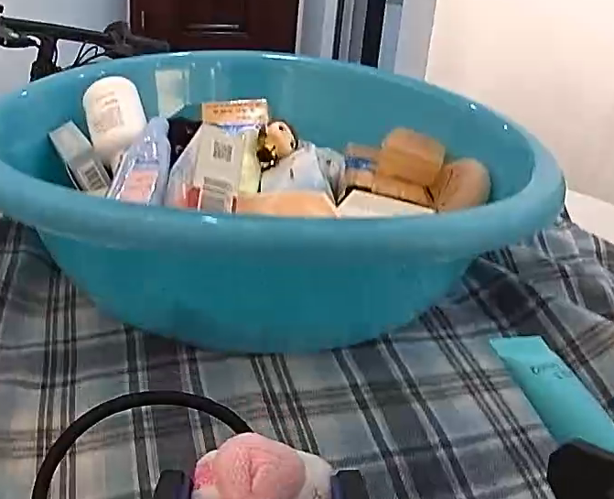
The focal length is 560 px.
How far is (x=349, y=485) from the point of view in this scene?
0.343ft

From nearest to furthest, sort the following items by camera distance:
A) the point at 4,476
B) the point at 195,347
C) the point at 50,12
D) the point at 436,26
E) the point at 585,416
the point at 585,416, the point at 4,476, the point at 195,347, the point at 436,26, the point at 50,12

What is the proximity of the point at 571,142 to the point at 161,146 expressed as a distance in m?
1.670

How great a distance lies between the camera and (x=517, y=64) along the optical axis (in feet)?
5.011

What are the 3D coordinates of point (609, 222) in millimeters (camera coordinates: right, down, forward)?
(302, -38, 506)

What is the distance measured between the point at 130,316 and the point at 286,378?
0.080m

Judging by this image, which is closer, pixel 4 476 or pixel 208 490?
pixel 208 490

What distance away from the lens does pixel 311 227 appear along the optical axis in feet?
0.598

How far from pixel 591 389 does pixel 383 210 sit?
149 millimetres

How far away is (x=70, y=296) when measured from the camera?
29.9 cm

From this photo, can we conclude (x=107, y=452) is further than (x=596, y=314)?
No

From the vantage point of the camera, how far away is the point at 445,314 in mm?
322

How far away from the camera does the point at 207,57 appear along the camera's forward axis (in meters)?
0.450

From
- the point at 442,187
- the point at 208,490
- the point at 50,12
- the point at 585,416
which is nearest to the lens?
the point at 208,490

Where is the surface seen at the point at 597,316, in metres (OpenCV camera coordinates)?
(0.162, 0.031, 0.283)

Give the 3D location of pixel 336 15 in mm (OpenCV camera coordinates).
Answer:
(186, -1359, 3058)

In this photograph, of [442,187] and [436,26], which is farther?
[436,26]

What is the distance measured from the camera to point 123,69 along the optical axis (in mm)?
411

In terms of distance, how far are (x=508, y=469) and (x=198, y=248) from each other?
163mm

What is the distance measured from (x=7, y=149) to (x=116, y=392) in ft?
0.515

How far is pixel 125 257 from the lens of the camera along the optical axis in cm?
21.4

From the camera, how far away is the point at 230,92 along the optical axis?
456mm

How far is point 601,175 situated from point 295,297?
6.066ft
